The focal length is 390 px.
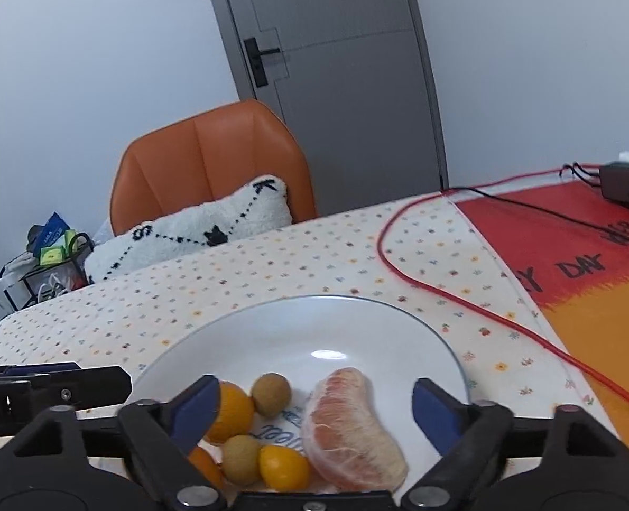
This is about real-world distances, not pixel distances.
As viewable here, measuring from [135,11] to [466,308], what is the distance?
1936mm

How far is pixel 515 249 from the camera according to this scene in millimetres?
343

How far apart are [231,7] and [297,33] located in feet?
1.073

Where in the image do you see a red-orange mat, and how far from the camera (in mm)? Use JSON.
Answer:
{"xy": [620, 310], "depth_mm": 236}

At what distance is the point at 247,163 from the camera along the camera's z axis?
90.8cm

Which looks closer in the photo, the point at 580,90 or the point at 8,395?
the point at 8,395

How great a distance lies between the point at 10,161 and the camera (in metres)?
1.682

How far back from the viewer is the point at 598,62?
608 mm

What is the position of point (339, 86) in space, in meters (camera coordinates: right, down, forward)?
(0.114, -0.784, 1.705)

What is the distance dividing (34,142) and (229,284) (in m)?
1.989

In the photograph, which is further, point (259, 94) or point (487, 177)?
point (259, 94)

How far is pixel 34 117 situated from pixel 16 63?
34.9 centimetres

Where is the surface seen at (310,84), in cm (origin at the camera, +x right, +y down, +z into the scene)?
(-1.8, -78.8, 169.4)

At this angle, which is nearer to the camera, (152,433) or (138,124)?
(152,433)

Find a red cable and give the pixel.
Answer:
(470, 306)

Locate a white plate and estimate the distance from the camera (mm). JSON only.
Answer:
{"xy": [355, 321], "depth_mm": 258}

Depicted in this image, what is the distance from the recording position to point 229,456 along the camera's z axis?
184 millimetres

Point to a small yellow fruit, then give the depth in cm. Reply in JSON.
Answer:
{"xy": [285, 465], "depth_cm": 17.4}

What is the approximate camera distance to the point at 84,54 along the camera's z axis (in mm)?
1513

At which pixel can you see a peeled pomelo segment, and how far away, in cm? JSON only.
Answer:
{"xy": [355, 431], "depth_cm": 18.9}

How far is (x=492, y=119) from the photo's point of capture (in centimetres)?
123.2

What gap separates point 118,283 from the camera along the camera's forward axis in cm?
50.5
